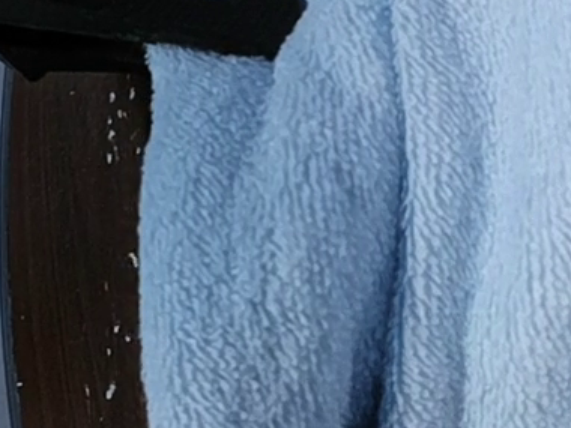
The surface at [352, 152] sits 3.3 inches from the camera.
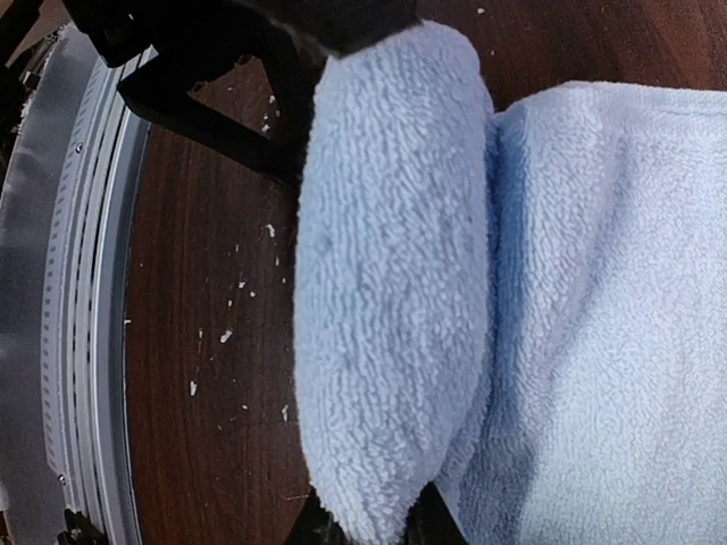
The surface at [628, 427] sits 2.8 inches from the camera.
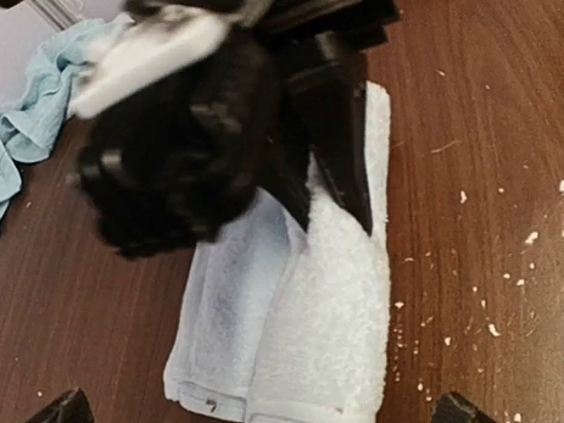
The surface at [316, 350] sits 5.1 inches from the camera.
